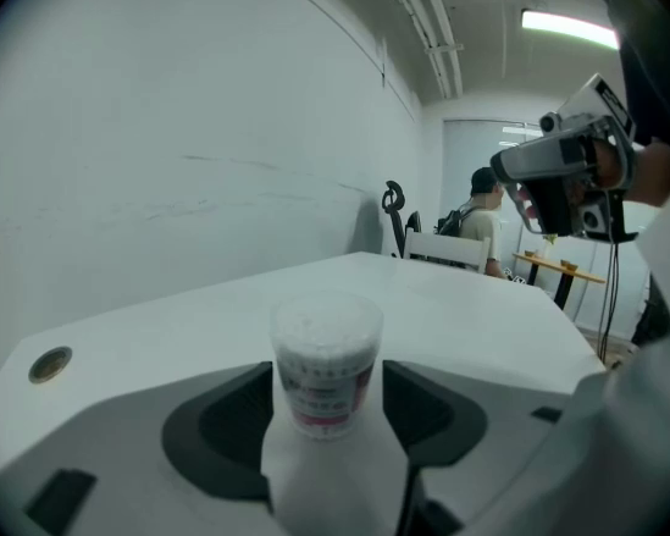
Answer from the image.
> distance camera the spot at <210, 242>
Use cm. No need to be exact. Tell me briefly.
Somewhere near 50cm.
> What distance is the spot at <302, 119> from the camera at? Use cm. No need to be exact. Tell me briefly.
Around 67cm.
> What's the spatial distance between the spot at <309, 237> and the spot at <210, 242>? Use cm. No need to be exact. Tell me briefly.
Estimated: 44cm.
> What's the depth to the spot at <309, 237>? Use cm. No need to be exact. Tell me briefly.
It's roughly 85cm from the lens.
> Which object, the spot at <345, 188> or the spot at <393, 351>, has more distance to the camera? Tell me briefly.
The spot at <345, 188> sits farther back.
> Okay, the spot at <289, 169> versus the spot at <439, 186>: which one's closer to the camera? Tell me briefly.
Should be the spot at <289, 169>.
